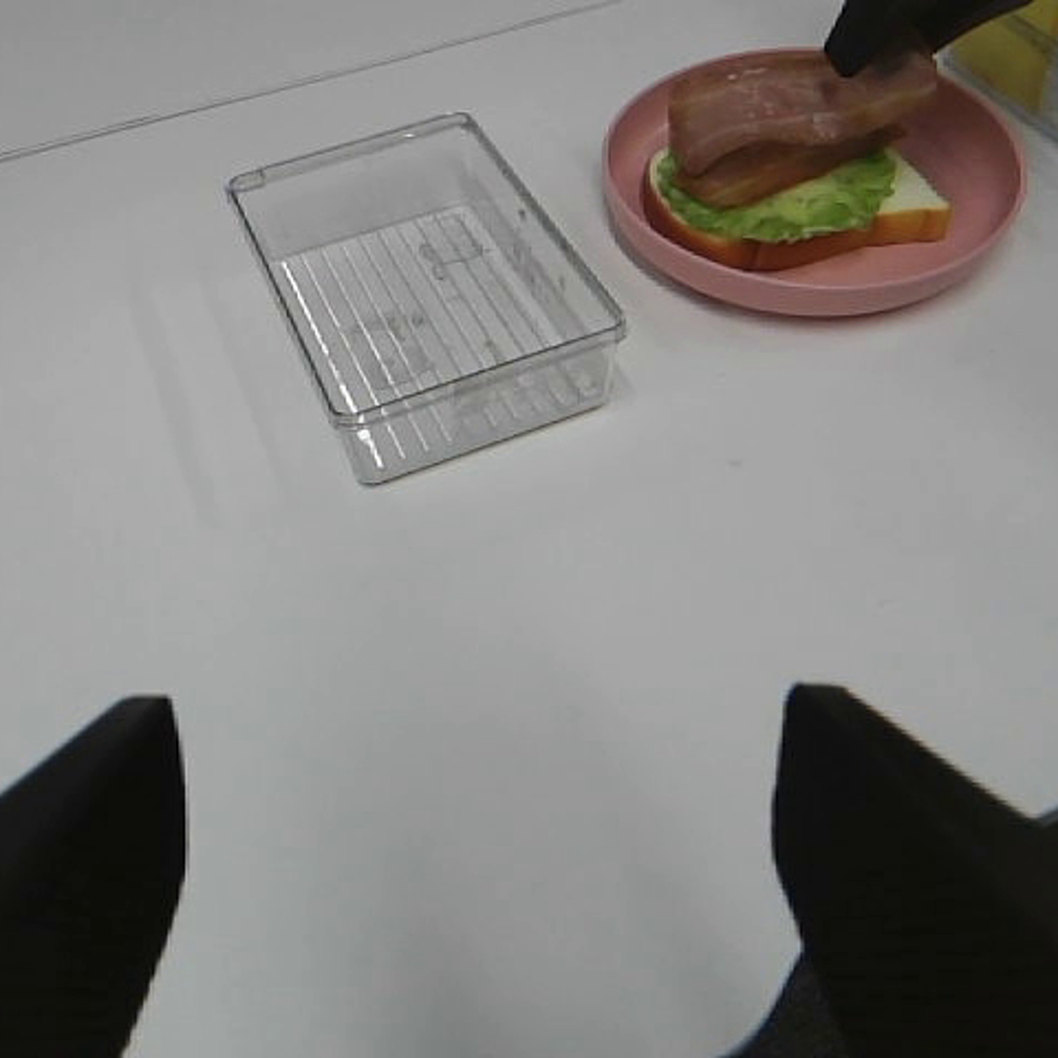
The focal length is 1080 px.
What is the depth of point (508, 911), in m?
0.352
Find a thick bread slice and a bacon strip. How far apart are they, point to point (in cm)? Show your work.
Thick bread slice: at (915, 214), depth ≈ 53.7 cm
Bacon strip: at (783, 98), depth ≈ 53.0 cm
Gap across the image ≈ 8.6 cm
Depth gap = 53.7 - 53.0 = 0.7 cm
Distance = √(gap across the image² + depth gap²) = √(8.6² + 0.7²) = 8.6 cm
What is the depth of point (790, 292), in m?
0.503
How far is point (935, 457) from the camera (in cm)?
46.5
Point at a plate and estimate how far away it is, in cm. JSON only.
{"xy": [959, 144], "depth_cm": 57.6}
